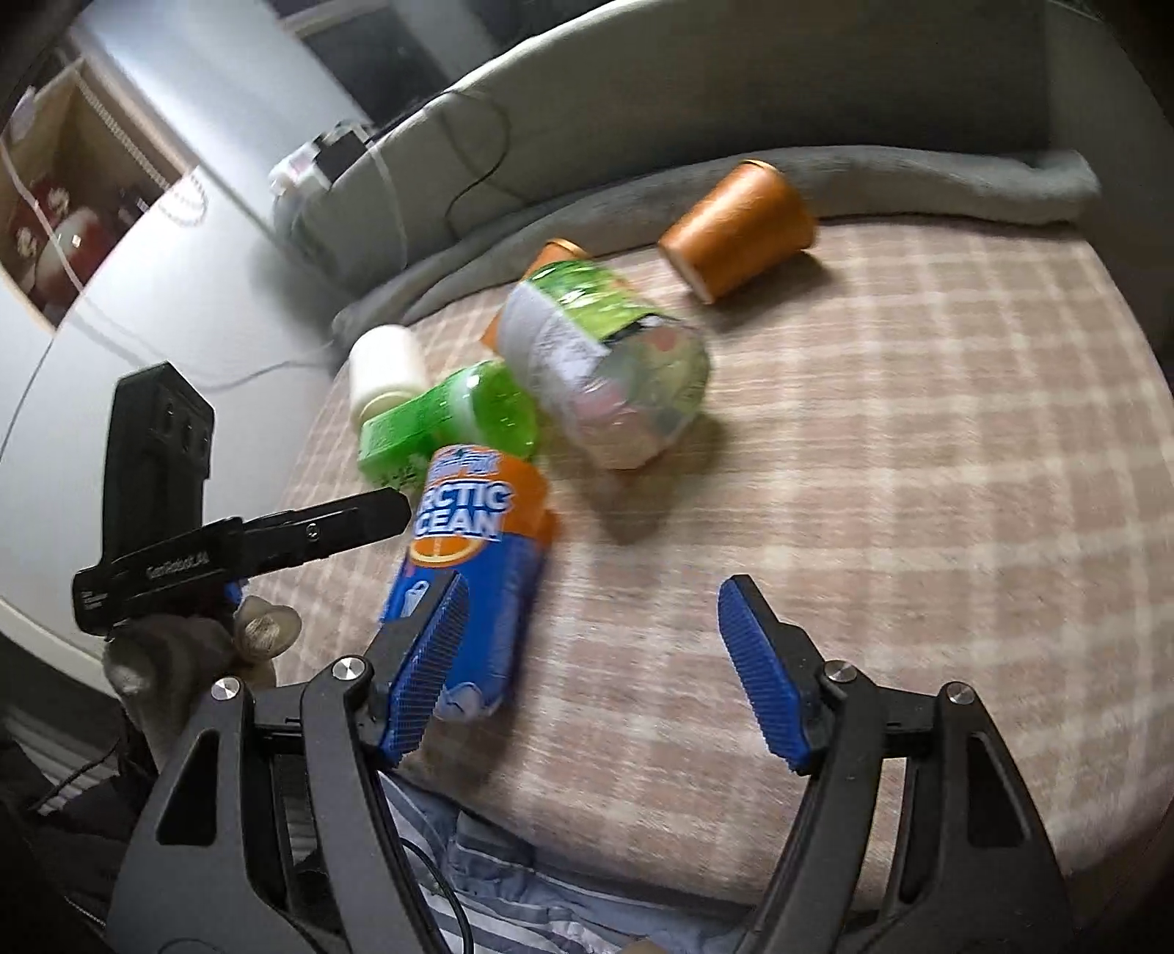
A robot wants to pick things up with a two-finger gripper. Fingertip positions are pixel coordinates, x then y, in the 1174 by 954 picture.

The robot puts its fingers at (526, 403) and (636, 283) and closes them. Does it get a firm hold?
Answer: Yes

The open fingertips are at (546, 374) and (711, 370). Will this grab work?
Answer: No

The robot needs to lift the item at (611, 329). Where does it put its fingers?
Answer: [[516, 396], [654, 297]]

